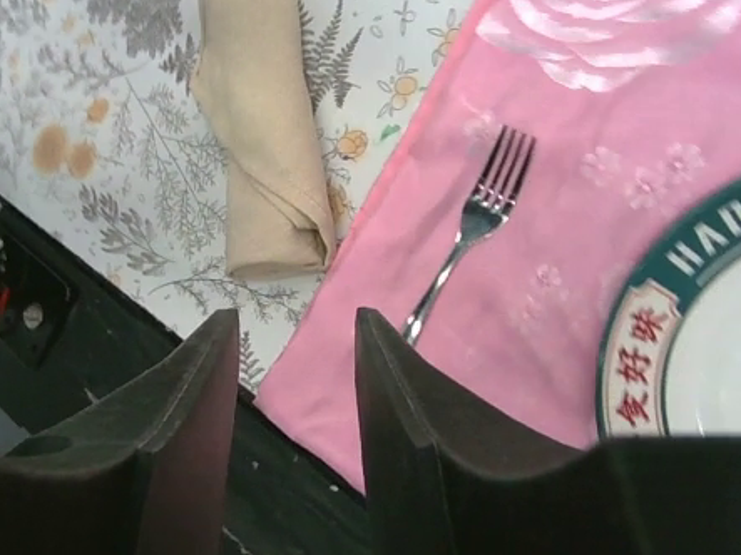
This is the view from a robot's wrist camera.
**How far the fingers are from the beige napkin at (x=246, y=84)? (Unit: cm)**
25.3 cm

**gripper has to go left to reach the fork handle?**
No

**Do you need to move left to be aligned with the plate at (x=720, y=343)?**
No

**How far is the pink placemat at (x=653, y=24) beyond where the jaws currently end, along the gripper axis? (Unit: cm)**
19.2 cm

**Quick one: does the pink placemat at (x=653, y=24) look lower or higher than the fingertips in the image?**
Higher

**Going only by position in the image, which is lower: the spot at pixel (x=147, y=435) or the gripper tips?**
The spot at pixel (x=147, y=435)

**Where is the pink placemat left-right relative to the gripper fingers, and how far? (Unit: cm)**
16.4 cm to the right

